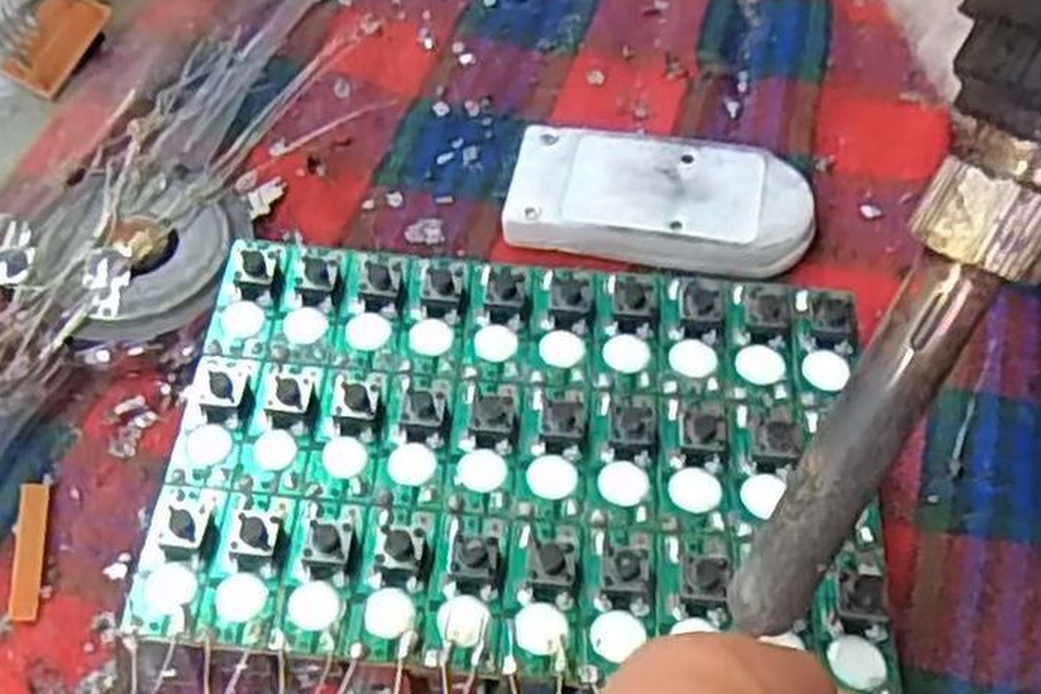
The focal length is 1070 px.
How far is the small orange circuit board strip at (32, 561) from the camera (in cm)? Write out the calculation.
Opposite edges: (34, 483), (22, 624)
Real size ~ 2.1 cm
Size in pixels = sqrt((34 - 22)**2 + (624 - 483)**2) = 142 px
Depth = focal length * real size / size in pixels = 1070 * 2.1 / 142 = 15.8 cm
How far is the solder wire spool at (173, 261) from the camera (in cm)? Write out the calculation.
Opposite edges: (47, 235), (252, 234)
Real size ~ 3.4 cm
Size in pixels = sqrt((252 - 47)**2 + (235 - 234)**2) = 205 px
Depth = focal length * real size / size in pixels = 1070 * 3.4 / 205 = 17.7 cm
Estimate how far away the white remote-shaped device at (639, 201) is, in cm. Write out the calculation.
Opposite edges: (509, 185), (816, 221)
Real size ~ 5.4 cm
Size in pixels = sqrt((816 - 509)**2 + (221 - 185)**2) = 309 px
Depth = focal length * real size / size in pixels = 1070 * 5.4 / 309 = 18.7 cm
